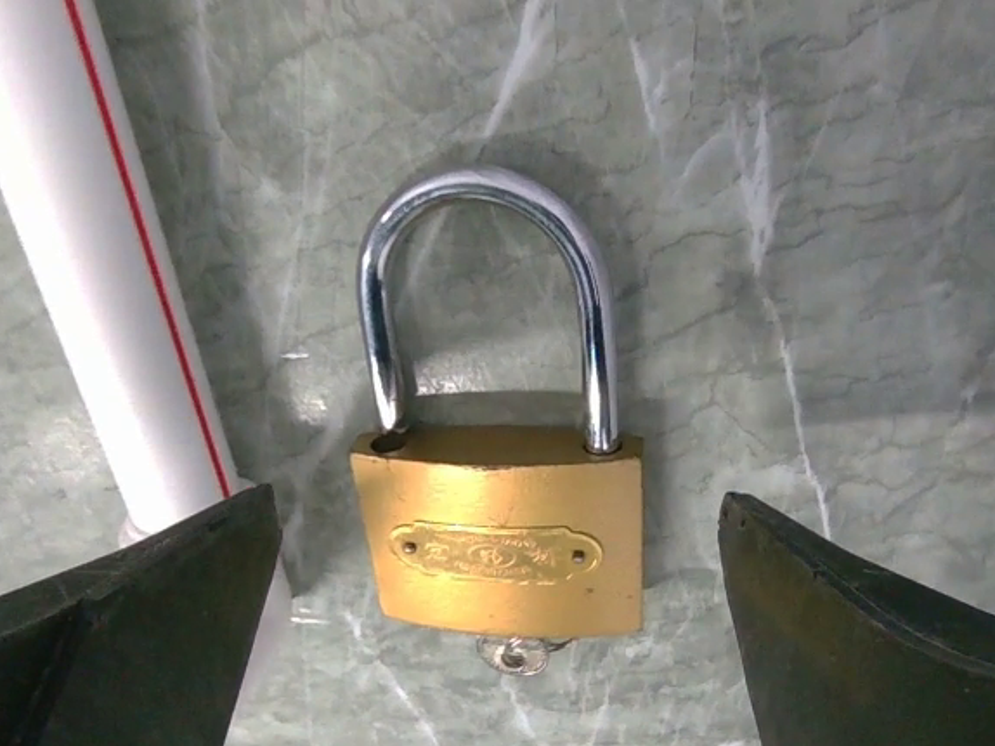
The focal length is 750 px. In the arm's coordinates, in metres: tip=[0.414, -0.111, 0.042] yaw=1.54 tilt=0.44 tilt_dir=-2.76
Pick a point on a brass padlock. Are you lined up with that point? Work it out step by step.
Brass padlock: pixel (501, 503)
Going straight down, the gripper lands at: (509, 468)
Gap right in the image ≈ -0.002 m
Gap up in the image ≈ -0.009 m
Image right, in the arm's axes = (cos(yaw), sin(yaw)) = (cos(1.54), sin(1.54)) = (0.031, 1.000)
Image up, in the arm's axes = (-sin(yaw), cos(yaw)) = (-1.000, 0.031)
Move = gap right · image right + gap up · image up = -0.002 · (0.031, 1.000) + (-0.009) · (-1.000, 0.031) = (0.009, -0.002) m
New position = tip + move = (0.414, -0.111) + (0.009, -0.002) = (0.423, -0.113) m
Length of the move = √(0.009² + (-0.002)²) = 0.009 m
Lined up (within 0.02 m)? 0.009 < 0.02, so yes
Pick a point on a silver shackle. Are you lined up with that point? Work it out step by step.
Silver shackle: pixel (481, 183)
Going straight down, the gripper lands at: (509, 468)
Gap right in the image ≈ -0.008 m
Gap up in the image ≈ 0.058 m
Image right, in the arm's axes = (cos(yaw), sin(yaw)) = (cos(1.54), sin(1.54)) = (0.031, 1.000)
Image up, in the arm's axes = (-sin(yaw), cos(yaw)) = (-1.000, 0.031)
Move = gap right · image right + gap up · image up = -0.008 · (0.031, 1.000) + 0.058 · (-1.000, 0.031) = (-0.058, -0.006) m
New position = tip + move = (0.414, -0.111) + (-0.058, -0.006) = (0.356, -0.117) m
Length of the move = √((-0.058)² + (-0.006)²) = 0.058 m
Lined up (within 0.02 m)? 0.058 ≥ 0.02, so no
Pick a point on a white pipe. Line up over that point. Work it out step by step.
White pipe: pixel (26, 47)
Going straight down, the gripper lands at: (509, 468)
Gap right in the image ≈ -0.081 m
Gap up in the image ≈ 0.082 m
Image right, in the arm's axes = (cos(yaw), sin(yaw)) = (cos(1.54), sin(1.54)) = (0.031, 1.000)
Image up, in the arm's axes = (-sin(yaw), cos(yaw)) = (-1.000, 0.031)
Move = gap right · image right + gap up · image up = -0.081 · (0.031, 1.000) + 0.082 · (-1.000, 0.031) = (-0.085, -0.078) m
New position = tip + move = (0.414, -0.111) + (-0.085, -0.078) = (0.329, -0.189) m
Length of the move = √((-0.085)² + (-0.078)²) = 0.115 m
Lined up before the move (within 0.02 m)? 0.115 ≥ 0.02, so no
